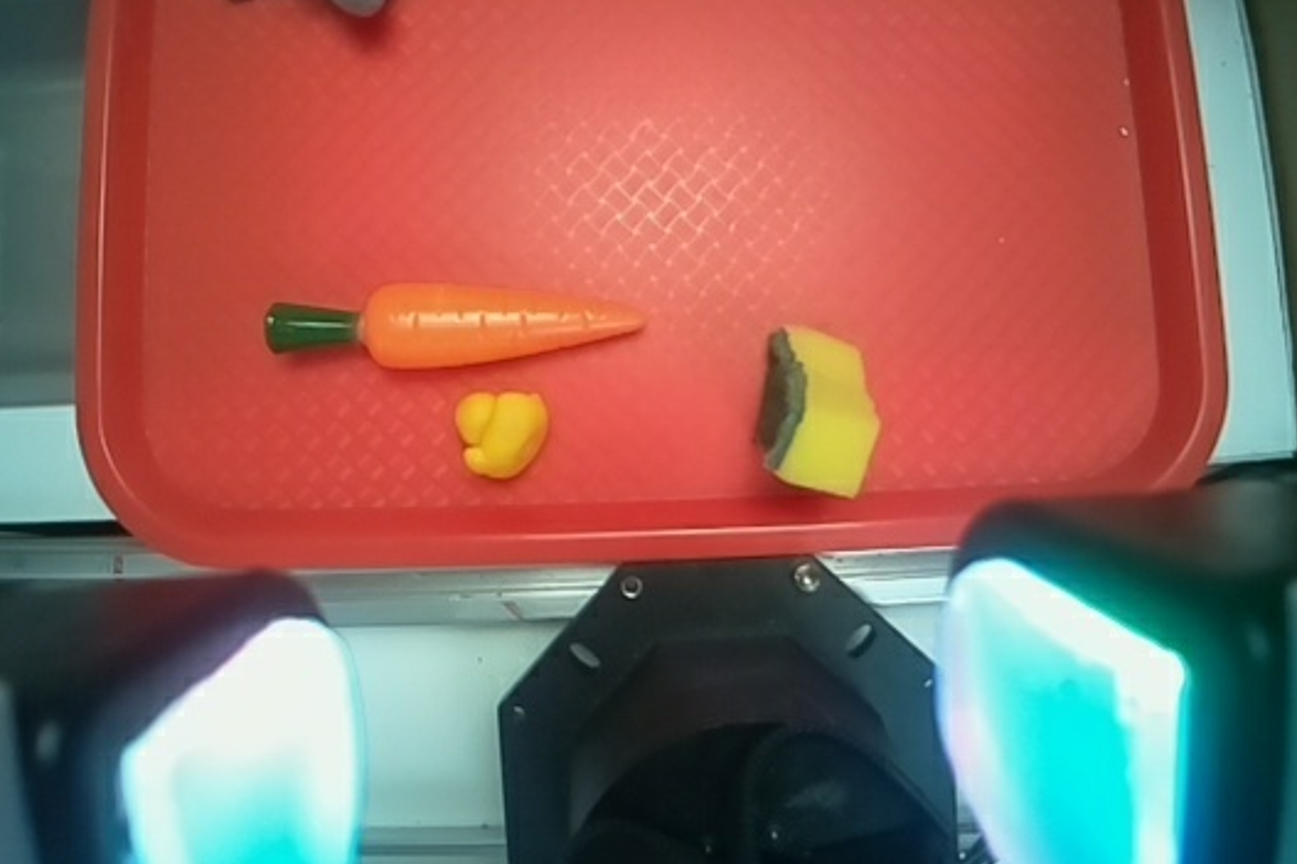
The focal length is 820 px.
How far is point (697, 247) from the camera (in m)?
0.298
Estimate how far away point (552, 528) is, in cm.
27.9
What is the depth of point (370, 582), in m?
0.289
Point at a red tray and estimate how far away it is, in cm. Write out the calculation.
Position in the image: (648, 55)
Edges: (84, 176), (1200, 132)
Span in pixels = sqrt((1200 - 84)^2 + (176 - 132)^2) = 1117 px
Physical span ≈ 41.2 cm
Depth = focal length * physical span / span in pixels = 820 * 41.2 / 1117 = 30.2 cm
